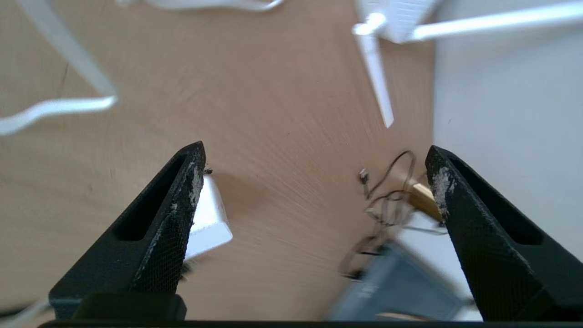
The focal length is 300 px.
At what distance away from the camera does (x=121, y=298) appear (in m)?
0.056

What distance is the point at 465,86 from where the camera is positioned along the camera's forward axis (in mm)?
427

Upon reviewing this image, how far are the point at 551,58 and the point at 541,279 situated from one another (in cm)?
35.3

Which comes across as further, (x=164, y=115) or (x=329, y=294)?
(x=329, y=294)

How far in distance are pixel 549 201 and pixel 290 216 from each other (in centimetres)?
54.1

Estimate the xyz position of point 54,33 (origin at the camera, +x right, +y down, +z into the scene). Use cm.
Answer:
(-11.5, -6.5, 14.1)

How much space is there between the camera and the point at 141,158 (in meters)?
0.203

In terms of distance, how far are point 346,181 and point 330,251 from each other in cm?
16.9

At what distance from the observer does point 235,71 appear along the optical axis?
0.222m

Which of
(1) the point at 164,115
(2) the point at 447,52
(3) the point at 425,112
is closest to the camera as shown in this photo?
(1) the point at 164,115

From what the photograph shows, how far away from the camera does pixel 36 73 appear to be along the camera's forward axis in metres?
0.144

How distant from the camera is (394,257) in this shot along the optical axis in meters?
0.871

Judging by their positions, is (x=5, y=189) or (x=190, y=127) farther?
(x=190, y=127)

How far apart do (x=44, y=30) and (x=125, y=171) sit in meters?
0.091

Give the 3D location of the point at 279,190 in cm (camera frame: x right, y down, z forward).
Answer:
(-1.5, 2.6, 34.1)

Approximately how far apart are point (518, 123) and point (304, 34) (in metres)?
0.366

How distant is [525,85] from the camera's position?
1.174 feet

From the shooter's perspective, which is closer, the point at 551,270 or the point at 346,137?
the point at 551,270

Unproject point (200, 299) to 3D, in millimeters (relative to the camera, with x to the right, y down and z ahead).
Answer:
(-109, 155, 346)

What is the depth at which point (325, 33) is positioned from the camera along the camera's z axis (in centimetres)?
26.6

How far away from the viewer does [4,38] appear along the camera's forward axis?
0.431ft

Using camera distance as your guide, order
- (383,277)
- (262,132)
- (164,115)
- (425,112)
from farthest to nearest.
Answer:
1. (383,277)
2. (425,112)
3. (262,132)
4. (164,115)

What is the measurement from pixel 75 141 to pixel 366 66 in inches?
11.52
